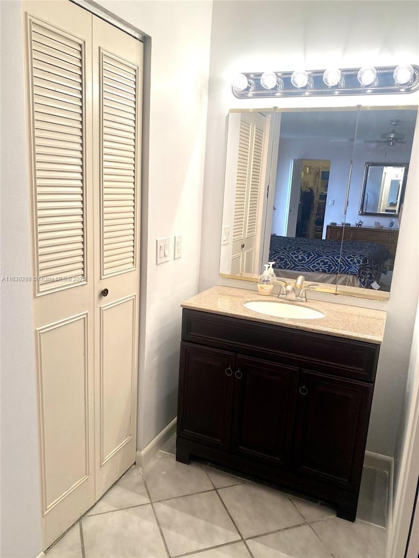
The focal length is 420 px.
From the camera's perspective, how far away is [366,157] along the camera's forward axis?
6.82 feet

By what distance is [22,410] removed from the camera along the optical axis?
140 cm

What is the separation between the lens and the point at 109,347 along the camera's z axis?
1844mm

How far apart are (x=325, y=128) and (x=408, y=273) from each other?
833mm

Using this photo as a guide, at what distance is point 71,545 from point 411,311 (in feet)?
6.02

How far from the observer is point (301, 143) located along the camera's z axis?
2.20 metres

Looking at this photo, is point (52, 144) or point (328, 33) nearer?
point (52, 144)

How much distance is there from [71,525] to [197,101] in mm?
2099

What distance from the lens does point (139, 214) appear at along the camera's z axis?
1.92 meters

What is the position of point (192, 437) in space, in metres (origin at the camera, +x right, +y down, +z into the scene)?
(-0.09, 0.82, 2.18)

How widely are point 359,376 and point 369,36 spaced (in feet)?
5.17

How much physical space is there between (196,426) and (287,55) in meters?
1.96

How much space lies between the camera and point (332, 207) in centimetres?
217

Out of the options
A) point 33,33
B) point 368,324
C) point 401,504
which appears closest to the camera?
point 33,33

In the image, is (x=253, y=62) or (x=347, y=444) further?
(x=253, y=62)

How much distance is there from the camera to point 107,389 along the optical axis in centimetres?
187

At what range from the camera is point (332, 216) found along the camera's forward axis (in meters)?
2.18

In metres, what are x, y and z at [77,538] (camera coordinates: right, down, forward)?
(-0.54, 1.06, 1.72)

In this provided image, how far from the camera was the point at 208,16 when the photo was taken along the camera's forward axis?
2.24m

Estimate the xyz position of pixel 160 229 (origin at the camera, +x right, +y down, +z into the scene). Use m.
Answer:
(-0.24, -0.24, 2.06)

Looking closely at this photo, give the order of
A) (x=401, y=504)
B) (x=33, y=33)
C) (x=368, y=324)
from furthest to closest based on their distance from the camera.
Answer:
1. (x=368, y=324)
2. (x=401, y=504)
3. (x=33, y=33)

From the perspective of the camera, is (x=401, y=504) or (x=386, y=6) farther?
(x=386, y=6)

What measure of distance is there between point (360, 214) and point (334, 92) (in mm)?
618
